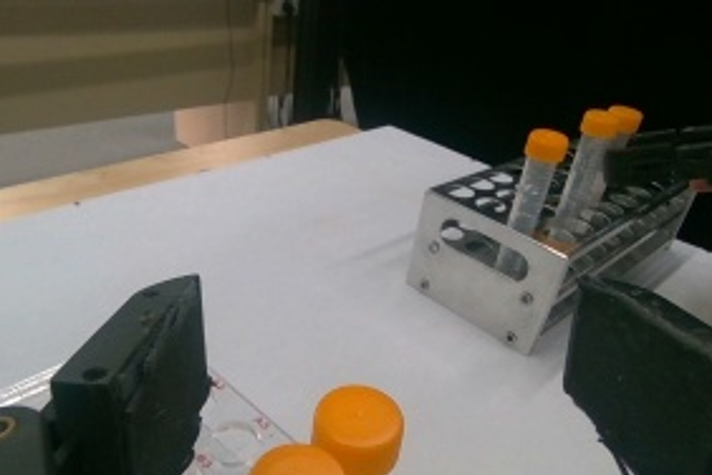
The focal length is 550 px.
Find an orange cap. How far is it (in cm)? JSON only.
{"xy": [359, 423], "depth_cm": 12.2}
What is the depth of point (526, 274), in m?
0.331
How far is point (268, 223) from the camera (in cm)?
45.0
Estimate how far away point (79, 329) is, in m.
0.320
